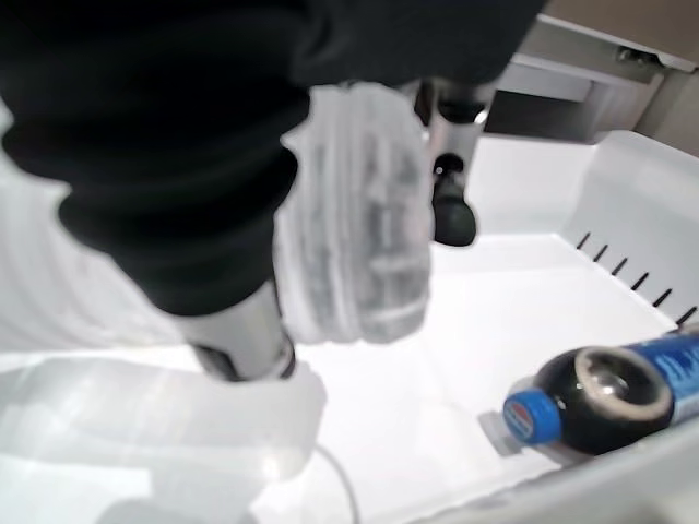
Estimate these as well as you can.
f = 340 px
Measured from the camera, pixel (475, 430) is 220 mm away.
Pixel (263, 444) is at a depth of 195 mm.
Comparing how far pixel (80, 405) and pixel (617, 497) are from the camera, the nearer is pixel (617, 497).
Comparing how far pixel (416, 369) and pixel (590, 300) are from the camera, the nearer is pixel (416, 369).
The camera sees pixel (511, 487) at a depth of 198 mm.
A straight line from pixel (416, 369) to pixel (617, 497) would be 126 mm long.
